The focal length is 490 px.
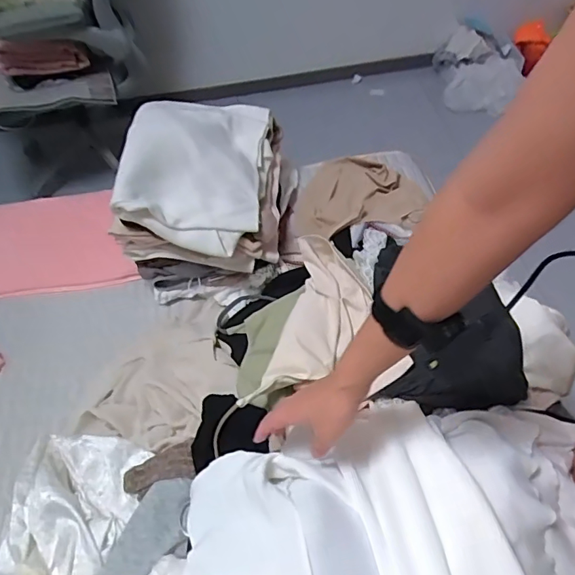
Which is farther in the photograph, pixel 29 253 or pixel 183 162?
pixel 29 253

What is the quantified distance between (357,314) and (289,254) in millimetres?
275

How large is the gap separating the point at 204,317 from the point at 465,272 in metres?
0.565

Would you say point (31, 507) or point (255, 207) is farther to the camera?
point (255, 207)

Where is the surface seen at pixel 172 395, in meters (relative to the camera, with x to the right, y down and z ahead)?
(-0.175, 0.165, 0.738)

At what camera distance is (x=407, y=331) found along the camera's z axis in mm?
424

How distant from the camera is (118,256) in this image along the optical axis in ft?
3.173

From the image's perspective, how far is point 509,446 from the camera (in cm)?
60.4

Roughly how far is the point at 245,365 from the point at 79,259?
17.40 inches

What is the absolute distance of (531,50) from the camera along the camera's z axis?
192.5cm

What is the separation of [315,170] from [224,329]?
1.592ft

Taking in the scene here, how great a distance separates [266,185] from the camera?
91.4 cm

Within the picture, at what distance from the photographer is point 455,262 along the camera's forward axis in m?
0.377

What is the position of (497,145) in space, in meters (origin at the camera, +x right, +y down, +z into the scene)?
(0.139, -0.094, 0.321)

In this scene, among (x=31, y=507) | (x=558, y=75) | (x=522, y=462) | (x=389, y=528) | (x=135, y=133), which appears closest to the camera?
(x=558, y=75)

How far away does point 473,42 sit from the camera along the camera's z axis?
190.0 centimetres

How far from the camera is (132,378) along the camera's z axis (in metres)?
0.783

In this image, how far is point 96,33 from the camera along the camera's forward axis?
4.112ft

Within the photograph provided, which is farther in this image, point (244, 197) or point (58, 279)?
point (58, 279)

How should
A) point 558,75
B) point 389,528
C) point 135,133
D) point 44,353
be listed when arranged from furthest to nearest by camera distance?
point 44,353, point 135,133, point 389,528, point 558,75

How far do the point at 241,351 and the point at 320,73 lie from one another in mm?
1604

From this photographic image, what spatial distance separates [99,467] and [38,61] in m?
1.080

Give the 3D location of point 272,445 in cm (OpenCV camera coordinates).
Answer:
(-2.0, 20.6, 63.2)
